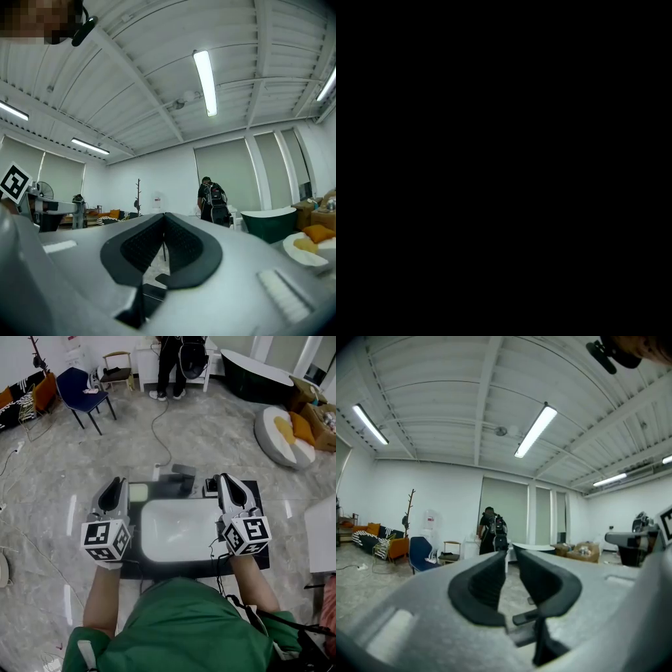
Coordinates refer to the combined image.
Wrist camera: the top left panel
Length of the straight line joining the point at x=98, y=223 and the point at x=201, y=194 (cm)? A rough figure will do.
357 centimeters
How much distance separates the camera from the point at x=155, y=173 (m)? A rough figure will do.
3.28 meters
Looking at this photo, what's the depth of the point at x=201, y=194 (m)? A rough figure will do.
1.83 meters
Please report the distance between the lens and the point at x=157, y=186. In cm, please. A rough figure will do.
314 centimeters
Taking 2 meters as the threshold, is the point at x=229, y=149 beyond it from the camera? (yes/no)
yes
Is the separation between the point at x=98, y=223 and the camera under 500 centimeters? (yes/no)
yes
